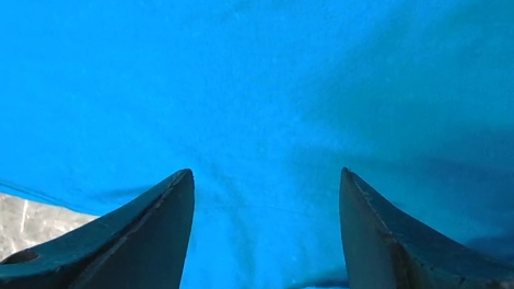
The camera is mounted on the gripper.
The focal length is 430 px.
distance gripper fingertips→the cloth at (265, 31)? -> Around 7.4cm to the cloth at (265, 31).
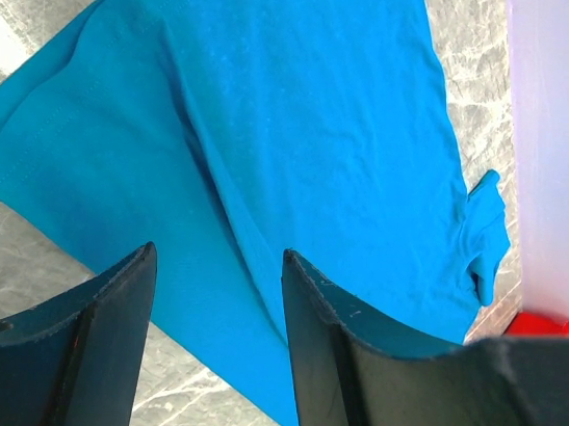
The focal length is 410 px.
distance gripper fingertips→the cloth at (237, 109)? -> Around 13.4cm to the cloth at (237, 109).
